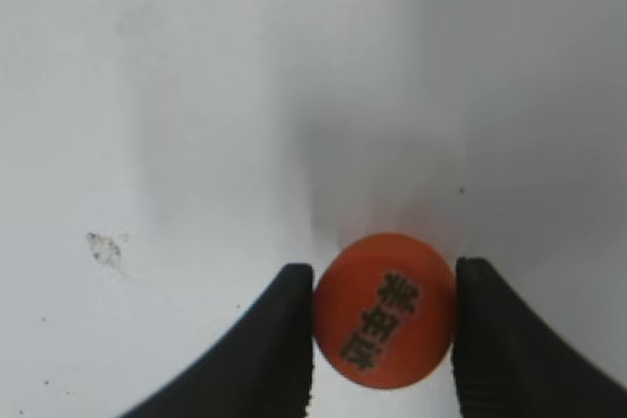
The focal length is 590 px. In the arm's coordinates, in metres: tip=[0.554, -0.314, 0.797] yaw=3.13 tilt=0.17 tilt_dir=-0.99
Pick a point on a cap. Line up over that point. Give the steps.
Cap: at (386, 309)
Where the gripper would land: (385, 308)
Error right in the picture: about 0.001 m
Error up in the picture: about 0.004 m
Picture right, in the arm's axes = (cos(yaw), sin(yaw)) = (cos(3.13), sin(3.13)) = (-1.000, 0.012)
Picture up, in the arm's axes = (-sin(yaw), cos(yaw)) = (-0.012, -1.000)
Move = error right * picture right + error up * picture up = 0.001 * (-1.000, 0.012) + 0.004 * (-0.012, -1.000) = (-0.001, -0.004) m
Goal = tip + move = (0.554, -0.314) + (-0.001, -0.004) = (0.553, -0.318) m
Length of the move = sqrt((-0.001)^2 + (-0.004)^2) = 0.004 m
Lined up before the move (within 0.02 m)? 0.004 < 0.02, so yes
